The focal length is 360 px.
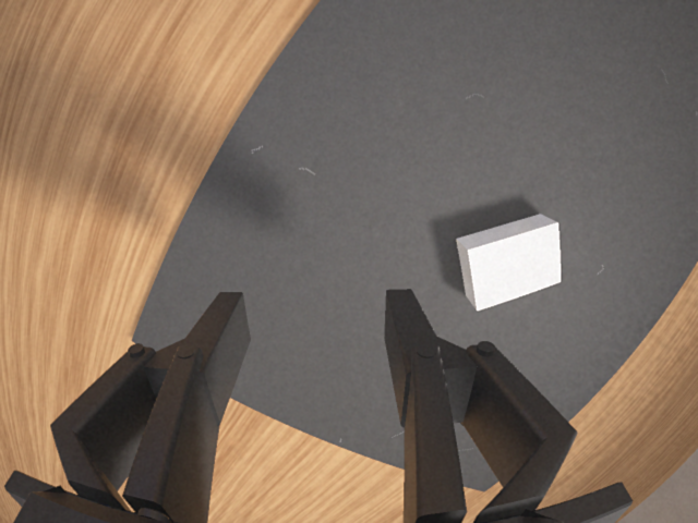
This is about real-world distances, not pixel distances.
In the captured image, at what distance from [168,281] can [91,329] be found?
7.5cm

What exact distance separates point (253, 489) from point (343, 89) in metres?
0.278

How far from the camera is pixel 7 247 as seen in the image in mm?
155

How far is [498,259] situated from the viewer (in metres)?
0.151

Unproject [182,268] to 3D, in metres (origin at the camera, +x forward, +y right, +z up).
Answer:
(0.163, -0.081, -0.003)

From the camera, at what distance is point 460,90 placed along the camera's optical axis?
139mm

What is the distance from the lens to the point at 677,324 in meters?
0.201

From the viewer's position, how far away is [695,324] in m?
0.204

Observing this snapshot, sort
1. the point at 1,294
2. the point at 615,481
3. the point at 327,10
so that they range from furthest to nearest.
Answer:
the point at 615,481 → the point at 1,294 → the point at 327,10

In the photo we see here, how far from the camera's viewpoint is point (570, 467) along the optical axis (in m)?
0.255

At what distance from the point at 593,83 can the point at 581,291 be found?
0.116 metres

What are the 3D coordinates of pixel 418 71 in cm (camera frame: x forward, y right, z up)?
(13.6, 2.9, 8.1)

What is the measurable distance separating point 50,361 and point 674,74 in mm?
451

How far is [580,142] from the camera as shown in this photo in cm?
14.8

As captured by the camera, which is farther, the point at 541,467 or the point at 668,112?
the point at 668,112

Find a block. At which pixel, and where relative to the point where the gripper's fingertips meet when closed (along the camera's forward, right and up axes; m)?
[509,260], offset (0.031, 0.084, 0.019)

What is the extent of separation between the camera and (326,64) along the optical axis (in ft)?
0.438

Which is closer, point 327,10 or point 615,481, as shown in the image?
point 327,10
